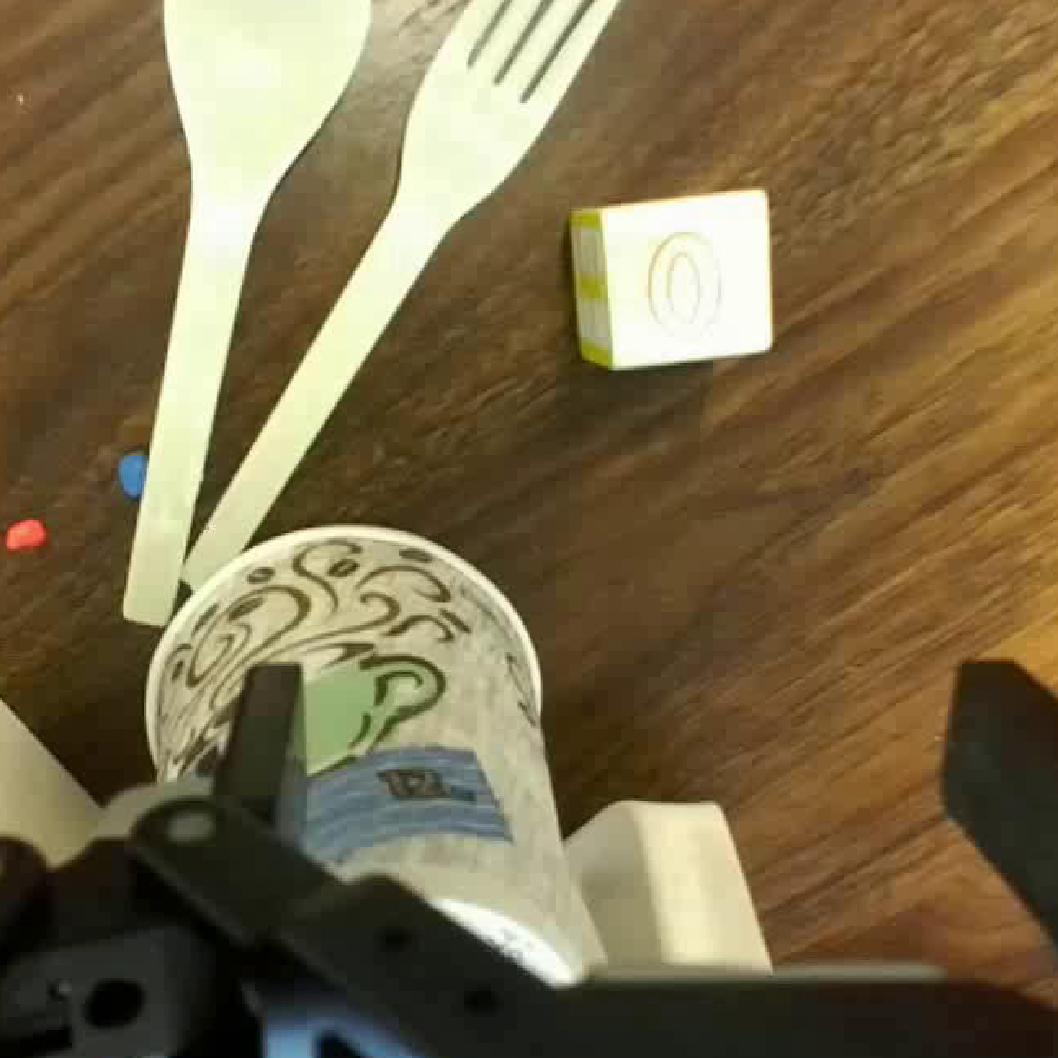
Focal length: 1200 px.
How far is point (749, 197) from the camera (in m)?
0.213
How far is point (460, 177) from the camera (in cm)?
23.3
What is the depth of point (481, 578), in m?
0.256
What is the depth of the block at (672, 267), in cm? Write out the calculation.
True size ≈ 2.9 cm
Edges: (665, 200), (683, 364)
Apparent size = √((683 - 665)² + (364 - 200)²) = 165 px
Distance from the camera = focal length × true size / apparent size = 1200 × 2.9 / 165 = 21.1 cm
